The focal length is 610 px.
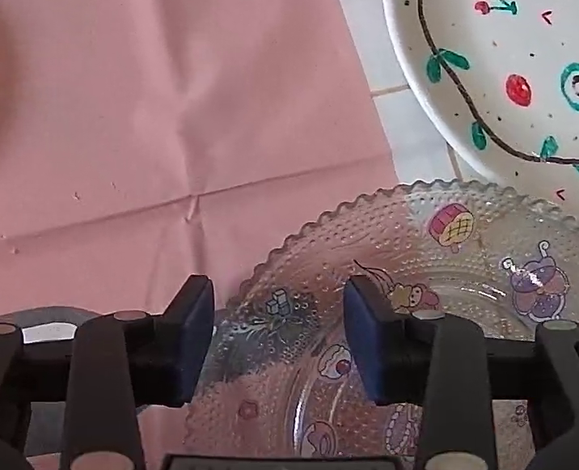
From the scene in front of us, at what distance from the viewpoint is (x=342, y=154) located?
0.18m

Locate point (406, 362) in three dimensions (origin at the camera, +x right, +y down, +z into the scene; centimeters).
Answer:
(2.1, 2.3, 10.7)

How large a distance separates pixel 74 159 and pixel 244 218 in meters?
0.06

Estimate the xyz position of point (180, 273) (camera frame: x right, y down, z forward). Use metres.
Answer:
(-0.032, 0.011, 0.175)

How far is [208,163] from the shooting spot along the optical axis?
17.9 centimetres

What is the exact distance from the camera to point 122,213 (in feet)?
0.57

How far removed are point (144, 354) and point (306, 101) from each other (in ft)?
0.36

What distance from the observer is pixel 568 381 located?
8.0 centimetres

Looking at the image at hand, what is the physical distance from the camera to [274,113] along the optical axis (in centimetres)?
18.3

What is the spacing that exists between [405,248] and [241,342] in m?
0.05

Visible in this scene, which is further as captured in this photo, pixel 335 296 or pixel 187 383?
pixel 335 296

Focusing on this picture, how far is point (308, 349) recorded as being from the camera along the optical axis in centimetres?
17.1

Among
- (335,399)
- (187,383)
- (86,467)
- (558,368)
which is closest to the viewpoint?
(86,467)

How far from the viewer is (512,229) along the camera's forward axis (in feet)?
0.57

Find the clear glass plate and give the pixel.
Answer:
[489, 279]

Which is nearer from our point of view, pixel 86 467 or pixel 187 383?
pixel 86 467

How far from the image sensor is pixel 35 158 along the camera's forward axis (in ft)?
0.57
